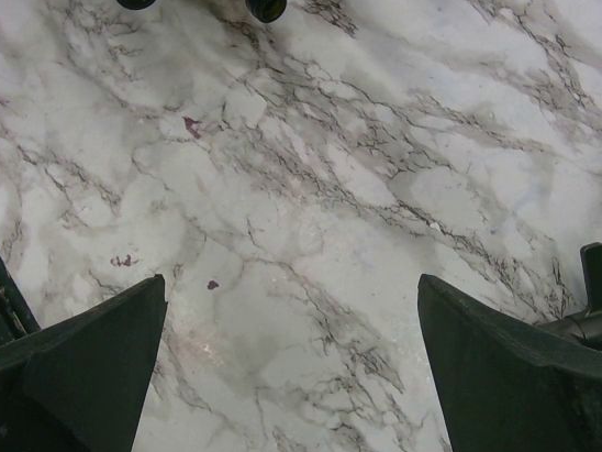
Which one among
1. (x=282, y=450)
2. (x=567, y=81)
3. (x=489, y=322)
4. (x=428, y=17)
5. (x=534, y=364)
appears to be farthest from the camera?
(x=428, y=17)

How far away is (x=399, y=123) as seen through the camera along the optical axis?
1.218 feet

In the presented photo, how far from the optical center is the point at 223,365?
0.341 metres

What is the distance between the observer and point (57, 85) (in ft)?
1.400

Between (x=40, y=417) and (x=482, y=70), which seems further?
(x=482, y=70)

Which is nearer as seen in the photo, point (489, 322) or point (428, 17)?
point (489, 322)

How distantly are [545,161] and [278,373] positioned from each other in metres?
0.275

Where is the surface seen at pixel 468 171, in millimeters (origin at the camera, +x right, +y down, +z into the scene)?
(138, -45, 353)

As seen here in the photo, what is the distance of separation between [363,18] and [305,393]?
335 millimetres

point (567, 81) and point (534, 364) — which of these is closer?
point (534, 364)

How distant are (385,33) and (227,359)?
0.317 m

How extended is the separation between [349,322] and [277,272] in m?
0.071

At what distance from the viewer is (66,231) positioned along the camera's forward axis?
387mm

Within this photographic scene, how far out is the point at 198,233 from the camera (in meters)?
0.370

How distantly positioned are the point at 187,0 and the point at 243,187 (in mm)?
210

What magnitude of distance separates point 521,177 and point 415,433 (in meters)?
0.217

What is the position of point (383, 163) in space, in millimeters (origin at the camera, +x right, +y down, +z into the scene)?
(70, -53, 364)

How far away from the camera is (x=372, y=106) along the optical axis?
0.378 meters

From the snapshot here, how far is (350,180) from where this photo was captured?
0.364 m

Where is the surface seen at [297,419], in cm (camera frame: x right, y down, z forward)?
(-0.3, 14.6, 32.4)

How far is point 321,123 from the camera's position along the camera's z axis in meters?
0.380

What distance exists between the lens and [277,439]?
32.2cm

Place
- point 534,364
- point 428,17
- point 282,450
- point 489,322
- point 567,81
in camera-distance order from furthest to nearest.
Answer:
point 428,17 → point 567,81 → point 282,450 → point 489,322 → point 534,364
